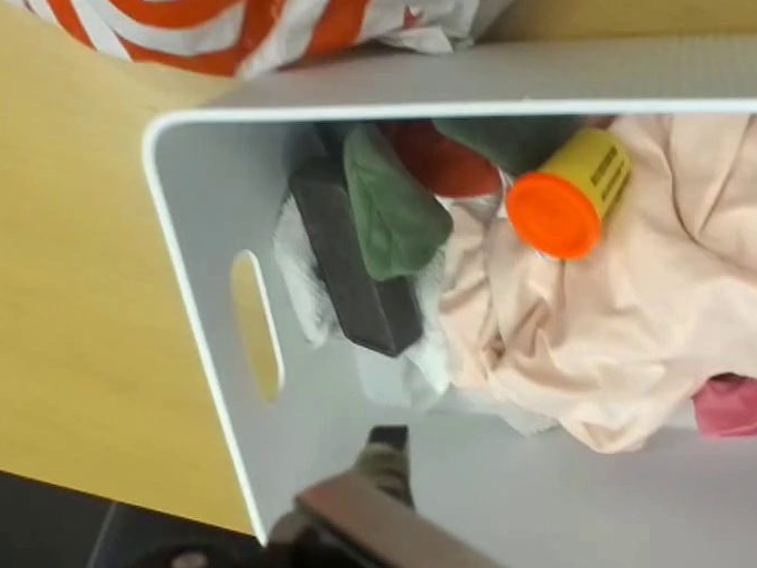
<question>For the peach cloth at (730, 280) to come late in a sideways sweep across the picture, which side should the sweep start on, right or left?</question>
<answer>Left.</answer>
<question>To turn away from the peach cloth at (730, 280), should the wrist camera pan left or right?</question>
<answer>Left.</answer>
